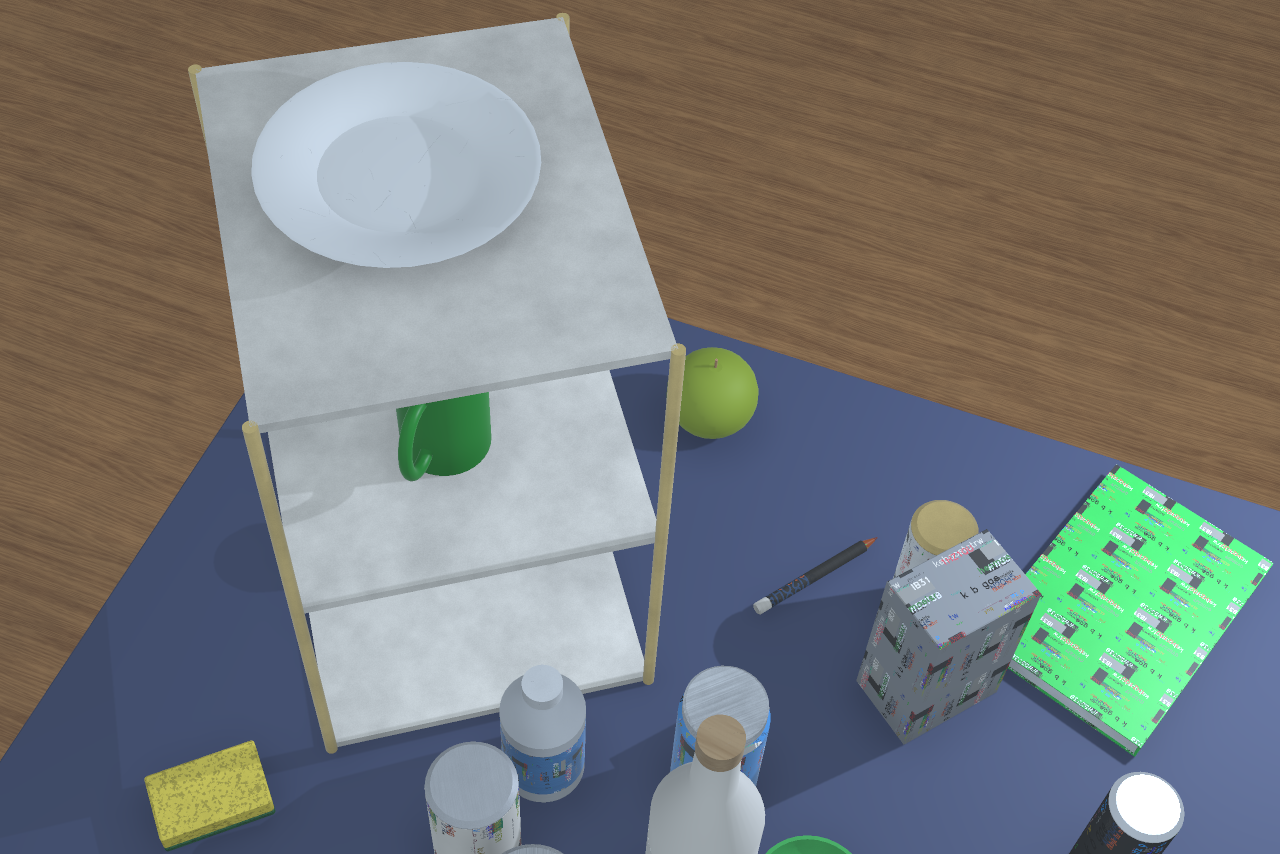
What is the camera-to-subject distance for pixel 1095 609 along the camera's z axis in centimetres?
140.1

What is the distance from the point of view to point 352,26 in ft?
9.553

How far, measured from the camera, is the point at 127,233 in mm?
2609

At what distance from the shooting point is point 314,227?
41.27 inches

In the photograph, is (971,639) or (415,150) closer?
(415,150)

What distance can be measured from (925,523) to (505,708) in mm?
356

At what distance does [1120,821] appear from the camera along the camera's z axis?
1168mm

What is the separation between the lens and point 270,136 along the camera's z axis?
109.0cm

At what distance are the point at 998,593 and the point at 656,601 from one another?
0.834 ft

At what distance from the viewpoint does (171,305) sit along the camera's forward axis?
2.528m

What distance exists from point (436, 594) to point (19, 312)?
138.3 centimetres

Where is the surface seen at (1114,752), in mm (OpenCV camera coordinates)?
(381, 262, 1343)

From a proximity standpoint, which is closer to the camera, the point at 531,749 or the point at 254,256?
the point at 254,256

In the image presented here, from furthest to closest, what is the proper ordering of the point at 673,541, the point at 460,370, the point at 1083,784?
the point at 673,541, the point at 1083,784, the point at 460,370

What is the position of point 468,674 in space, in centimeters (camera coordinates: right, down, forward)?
(-13.9, 20.0, 135.3)

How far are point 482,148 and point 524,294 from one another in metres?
0.125

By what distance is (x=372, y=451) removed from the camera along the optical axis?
1.221 meters
